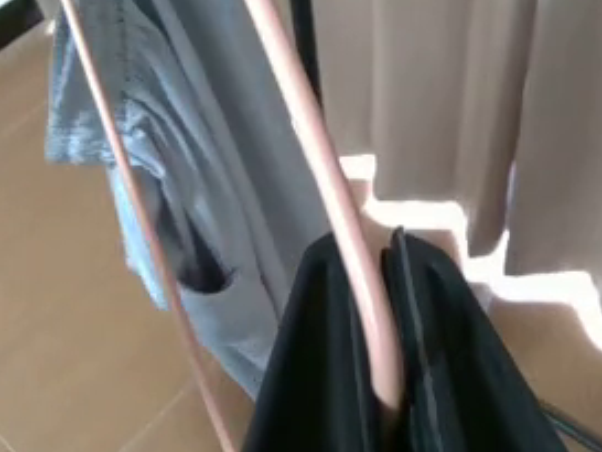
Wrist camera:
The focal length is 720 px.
Work out how far the point at <45, 274> is from the camera's viewpoint. In millimeters, please. Tell me briefly. -> About 1357 millimeters.
Can you tell how far the point at <561, 309> is from the camera? In millimeters, please. Tell me briefly. -> Maybe 1118 millimeters.
Between the point at <151, 393> and the point at <40, 82>, how much farther out is the latter? In millimeters, please. Tell me briefly. -> Looks like 463 millimeters.
Camera distance of the point at <503, 47>? In millimeters, please. Tell me briefly. -> Looks like 914 millimeters.
Of the point at <67, 177> and the point at <400, 106>, which one is farther from the camera? Tell me briefly. -> The point at <67, 177> is farther.
What's the straight distance from the point at <151, 393> over to the point at <503, 47>? In millimeters, please. Tell me briefly. -> Roughly 766 millimeters in a straight line.
distance from the point at <67, 177> to the point at <40, 82>? In millimeters, please. Tell me briefly. -> My estimate is 302 millimeters.
